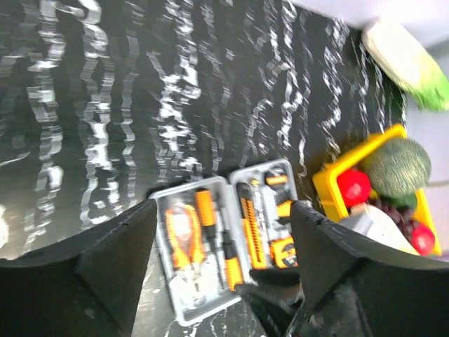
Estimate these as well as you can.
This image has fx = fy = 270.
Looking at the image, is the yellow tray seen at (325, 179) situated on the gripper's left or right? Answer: right
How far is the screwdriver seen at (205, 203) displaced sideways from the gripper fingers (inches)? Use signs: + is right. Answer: -1.2
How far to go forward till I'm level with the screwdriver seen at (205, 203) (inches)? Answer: 5.7
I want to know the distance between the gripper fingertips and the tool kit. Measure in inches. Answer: 11.2
